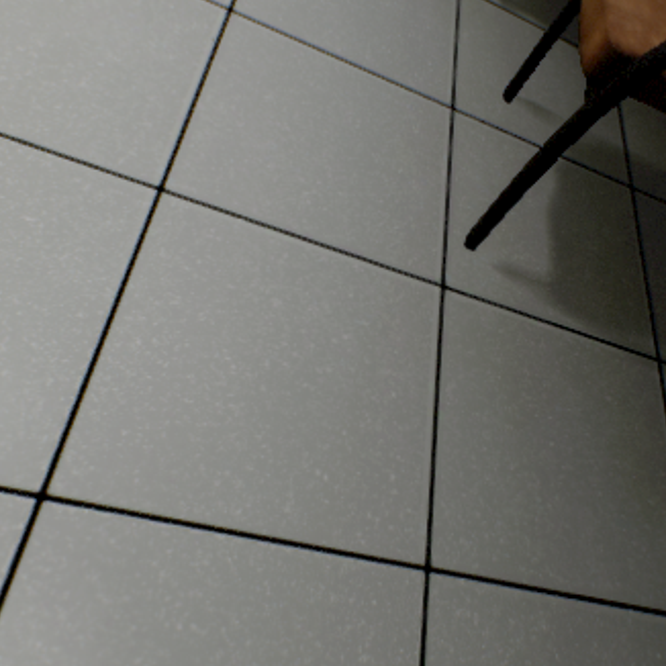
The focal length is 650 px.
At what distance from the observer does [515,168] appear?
4.66ft

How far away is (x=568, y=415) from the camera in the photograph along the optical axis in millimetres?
1128

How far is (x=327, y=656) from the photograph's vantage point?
82cm

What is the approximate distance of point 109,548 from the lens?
2.64 ft

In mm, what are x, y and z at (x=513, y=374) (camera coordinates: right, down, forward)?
(325, 75, 1132)

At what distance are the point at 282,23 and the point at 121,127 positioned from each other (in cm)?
48

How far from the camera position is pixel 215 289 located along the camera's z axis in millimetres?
1021

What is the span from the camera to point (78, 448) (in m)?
0.85

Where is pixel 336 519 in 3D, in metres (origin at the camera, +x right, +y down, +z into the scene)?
(0.01, 0.26, 0.90)

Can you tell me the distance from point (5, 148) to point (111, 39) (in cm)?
31

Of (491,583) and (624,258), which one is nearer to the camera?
(491,583)

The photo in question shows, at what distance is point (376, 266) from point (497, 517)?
468mm

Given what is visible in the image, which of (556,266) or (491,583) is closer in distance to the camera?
(491,583)

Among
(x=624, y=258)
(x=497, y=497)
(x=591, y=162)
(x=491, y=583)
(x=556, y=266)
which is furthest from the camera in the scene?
(x=591, y=162)

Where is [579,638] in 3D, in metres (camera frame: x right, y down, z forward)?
(0.37, 0.45, 0.93)

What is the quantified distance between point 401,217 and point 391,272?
0.45ft

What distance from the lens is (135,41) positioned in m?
1.22

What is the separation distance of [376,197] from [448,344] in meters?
0.32

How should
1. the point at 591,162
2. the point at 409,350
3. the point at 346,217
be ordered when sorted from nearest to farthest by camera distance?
1. the point at 409,350
2. the point at 346,217
3. the point at 591,162

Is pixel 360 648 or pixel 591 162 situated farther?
pixel 591 162

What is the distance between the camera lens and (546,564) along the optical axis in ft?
3.18

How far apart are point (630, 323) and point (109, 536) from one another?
1.04 metres

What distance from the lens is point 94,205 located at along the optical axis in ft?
3.36
